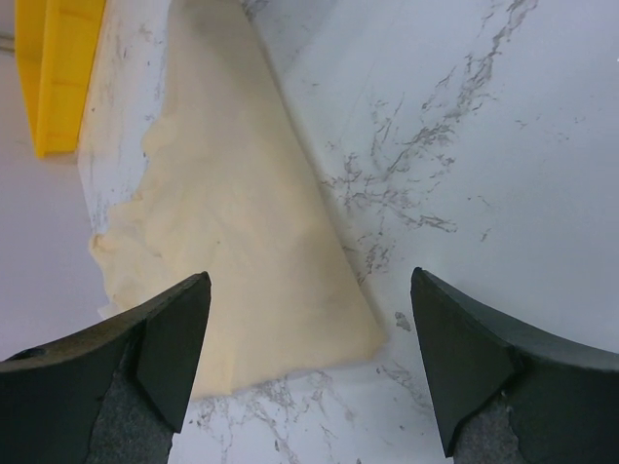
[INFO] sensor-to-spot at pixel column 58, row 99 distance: 0.59 meters
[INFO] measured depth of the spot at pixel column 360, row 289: 0.21 meters
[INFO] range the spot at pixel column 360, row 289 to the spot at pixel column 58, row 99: 0.61 meters
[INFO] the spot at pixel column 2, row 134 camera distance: 0.67 meters
